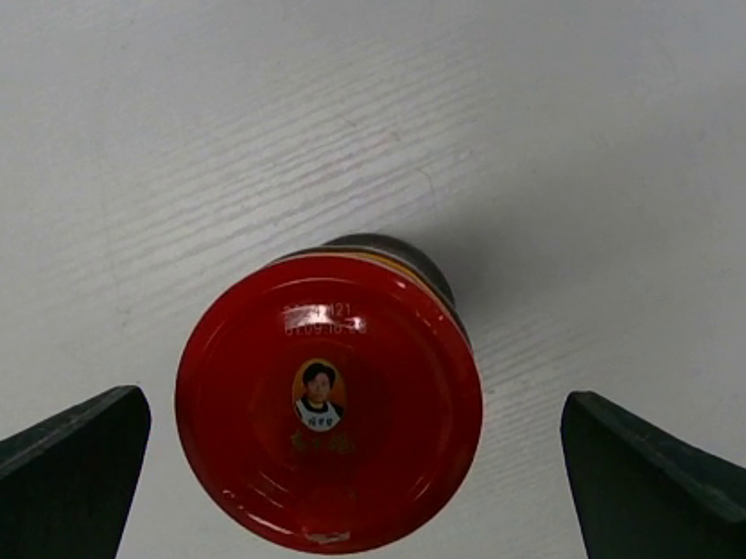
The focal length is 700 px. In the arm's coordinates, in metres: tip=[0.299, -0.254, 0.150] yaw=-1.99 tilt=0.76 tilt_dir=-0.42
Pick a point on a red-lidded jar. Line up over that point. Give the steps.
Red-lidded jar: at (329, 393)
Where the gripper would land: (354, 403)
Error right in the image ~ -0.004 m
Error up in the image ~ 0.005 m
Image right, in the arm's axes = (cos(yaw), sin(yaw)) = (cos(-1.99), sin(-1.99)) = (-0.407, -0.913)
Image up, in the arm's axes = (-sin(yaw), cos(yaw)) = (0.913, -0.407)
Move = error right * image right + error up * image up = -0.004 * (-0.407, -0.913) + 0.005 * (0.913, -0.407) = (0.006, 0.002) m
Target = tip + move = (0.299, -0.254) + (0.006, 0.002) = (0.305, -0.252) m
Length of the move = sqrt(0.006**2 + 0.002**2) = 0.006 m
Already lined up (within 0.02 m)? 0.006 < 0.02, so yes
